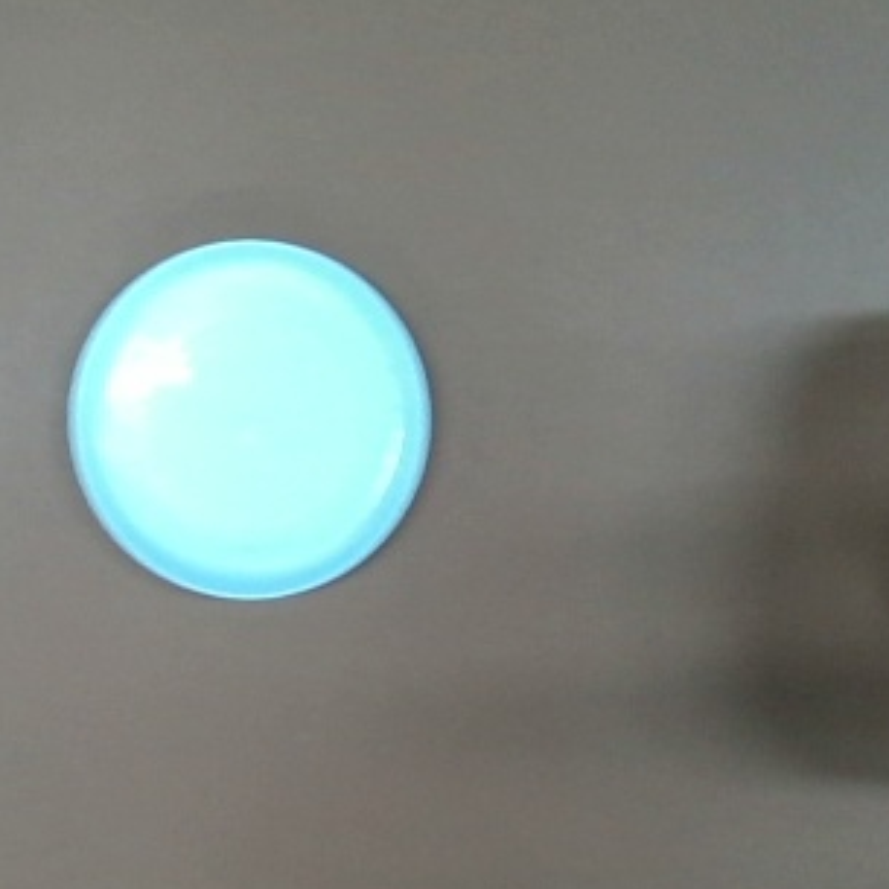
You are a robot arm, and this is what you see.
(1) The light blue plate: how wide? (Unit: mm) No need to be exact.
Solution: 189
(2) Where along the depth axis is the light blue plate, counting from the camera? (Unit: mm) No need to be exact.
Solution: 601
